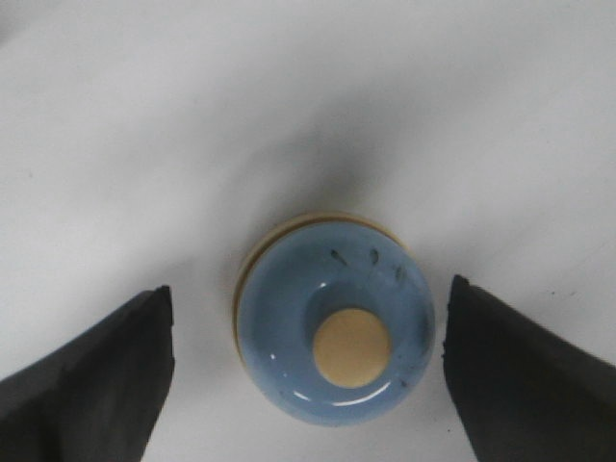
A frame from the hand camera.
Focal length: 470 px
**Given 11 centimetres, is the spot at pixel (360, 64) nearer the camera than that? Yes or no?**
No.

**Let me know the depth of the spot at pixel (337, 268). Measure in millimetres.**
That's 126 millimetres.

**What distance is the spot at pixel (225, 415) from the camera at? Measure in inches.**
Close to 6.1 inches.

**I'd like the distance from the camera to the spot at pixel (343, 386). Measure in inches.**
It's 4.7 inches away.

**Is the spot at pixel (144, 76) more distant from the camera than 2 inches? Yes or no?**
Yes.

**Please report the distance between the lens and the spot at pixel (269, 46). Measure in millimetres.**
Depth: 153 millimetres.

